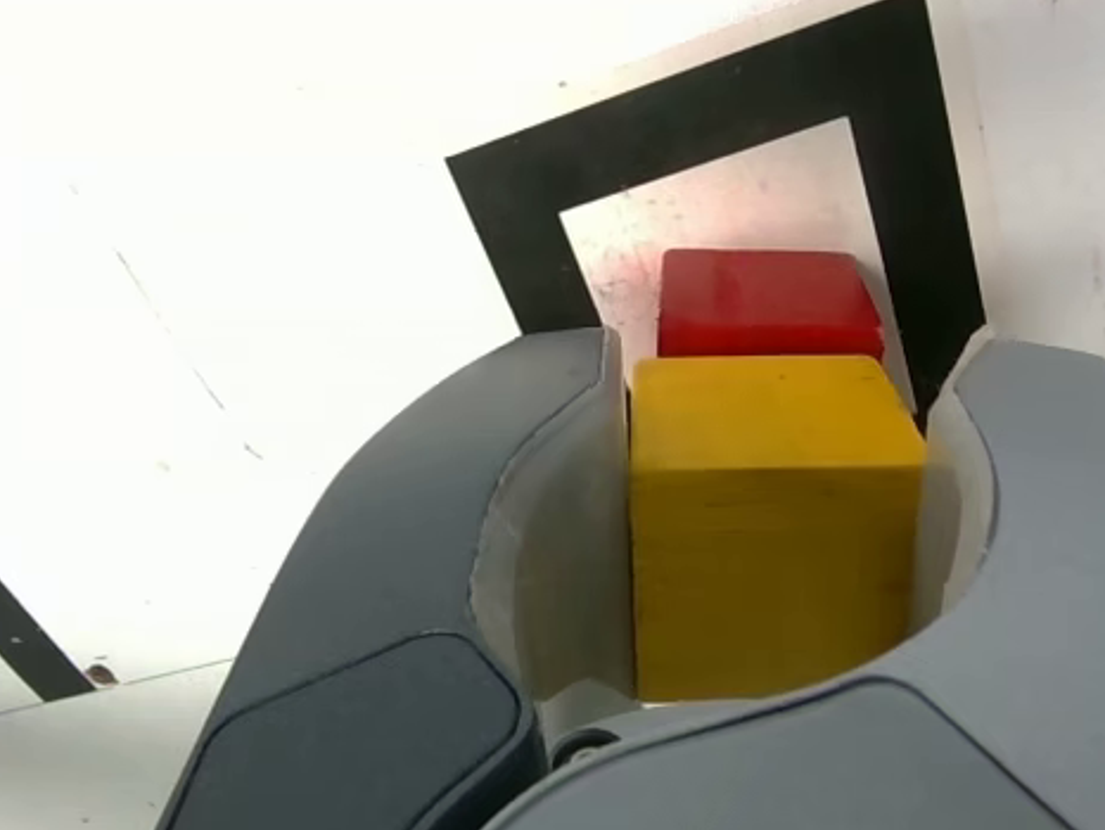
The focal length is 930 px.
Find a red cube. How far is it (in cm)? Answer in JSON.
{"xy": [736, 302], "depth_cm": 17.0}
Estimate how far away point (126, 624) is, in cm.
26.2
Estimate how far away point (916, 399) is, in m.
0.209
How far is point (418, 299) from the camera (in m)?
0.206
